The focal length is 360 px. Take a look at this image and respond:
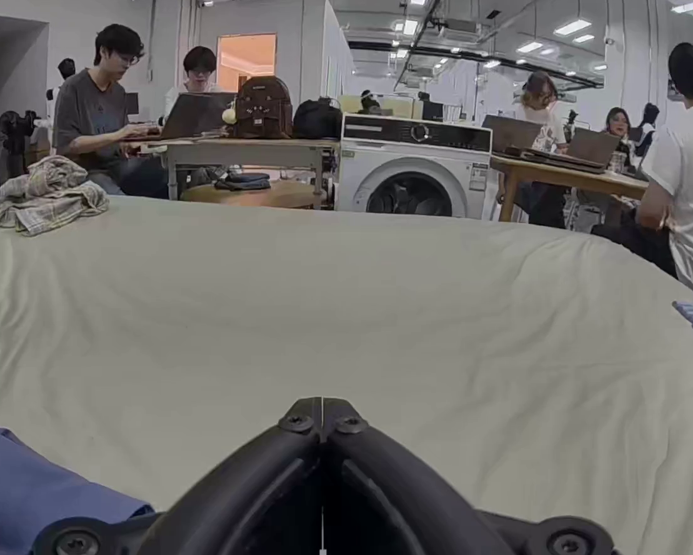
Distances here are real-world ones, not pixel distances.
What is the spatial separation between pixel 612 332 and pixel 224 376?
523mm

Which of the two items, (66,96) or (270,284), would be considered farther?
(66,96)

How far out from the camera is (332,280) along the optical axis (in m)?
0.549

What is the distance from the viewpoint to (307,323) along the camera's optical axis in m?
0.429

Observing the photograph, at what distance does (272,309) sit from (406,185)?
1.044m

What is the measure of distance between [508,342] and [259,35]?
21.222ft

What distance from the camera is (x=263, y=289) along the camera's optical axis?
50.4 centimetres

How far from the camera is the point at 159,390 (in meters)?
0.294

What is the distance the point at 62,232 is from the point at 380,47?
7761 mm

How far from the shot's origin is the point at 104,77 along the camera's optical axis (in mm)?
1172

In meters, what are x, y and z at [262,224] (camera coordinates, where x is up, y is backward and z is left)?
(0.123, -0.809, 0.198)

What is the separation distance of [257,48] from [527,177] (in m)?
5.745

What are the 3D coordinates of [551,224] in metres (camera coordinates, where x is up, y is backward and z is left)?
(0.293, -1.910, -1.241)

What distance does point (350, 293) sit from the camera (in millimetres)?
512

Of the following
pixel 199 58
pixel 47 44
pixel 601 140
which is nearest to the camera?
pixel 601 140

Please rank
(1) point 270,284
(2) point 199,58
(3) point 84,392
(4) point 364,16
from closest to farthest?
(3) point 84,392, (1) point 270,284, (2) point 199,58, (4) point 364,16

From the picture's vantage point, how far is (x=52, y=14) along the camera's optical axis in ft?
8.641

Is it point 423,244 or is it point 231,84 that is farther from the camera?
point 231,84

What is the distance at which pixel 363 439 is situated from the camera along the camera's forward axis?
0.078m

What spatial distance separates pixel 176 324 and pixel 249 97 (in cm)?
115.1

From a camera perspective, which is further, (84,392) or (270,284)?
(270,284)

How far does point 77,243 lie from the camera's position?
1.907ft

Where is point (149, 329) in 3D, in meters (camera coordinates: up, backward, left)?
(-0.066, -0.377, 0.232)
